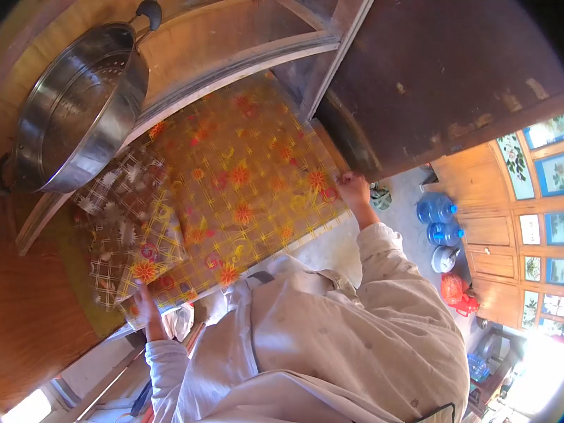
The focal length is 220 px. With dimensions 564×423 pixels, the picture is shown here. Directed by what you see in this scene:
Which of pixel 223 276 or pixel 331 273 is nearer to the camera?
pixel 331 273

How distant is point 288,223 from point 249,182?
14.7cm

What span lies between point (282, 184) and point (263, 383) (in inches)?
18.78

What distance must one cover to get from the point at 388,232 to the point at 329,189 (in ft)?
0.714

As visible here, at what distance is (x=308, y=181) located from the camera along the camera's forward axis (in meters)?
0.572

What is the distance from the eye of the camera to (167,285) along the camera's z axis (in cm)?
51.4

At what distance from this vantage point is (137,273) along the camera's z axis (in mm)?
422

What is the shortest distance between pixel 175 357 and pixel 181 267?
245 millimetres

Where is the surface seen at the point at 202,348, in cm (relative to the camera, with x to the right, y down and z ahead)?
(-11.0, 19.4, 24.6)

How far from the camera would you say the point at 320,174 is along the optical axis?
0.575 metres

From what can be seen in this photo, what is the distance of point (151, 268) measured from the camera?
1.477 ft

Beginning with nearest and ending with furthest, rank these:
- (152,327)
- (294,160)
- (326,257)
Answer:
1. (152,327)
2. (294,160)
3. (326,257)

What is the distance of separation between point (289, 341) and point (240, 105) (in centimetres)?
59.3

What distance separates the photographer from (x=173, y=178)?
526mm

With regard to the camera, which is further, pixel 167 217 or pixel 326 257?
pixel 326 257

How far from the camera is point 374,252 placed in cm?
40.4

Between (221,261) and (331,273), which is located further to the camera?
(221,261)

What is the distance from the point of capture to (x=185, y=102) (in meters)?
0.244

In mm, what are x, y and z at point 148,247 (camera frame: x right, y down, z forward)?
(-335, 89, 466)

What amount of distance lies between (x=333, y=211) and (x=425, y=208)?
1.468 meters

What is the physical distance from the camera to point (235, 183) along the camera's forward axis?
55.2 centimetres

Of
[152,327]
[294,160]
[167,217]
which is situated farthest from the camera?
[294,160]

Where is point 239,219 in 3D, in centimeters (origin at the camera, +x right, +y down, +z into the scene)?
(-10.8, 2.1, 54.5)
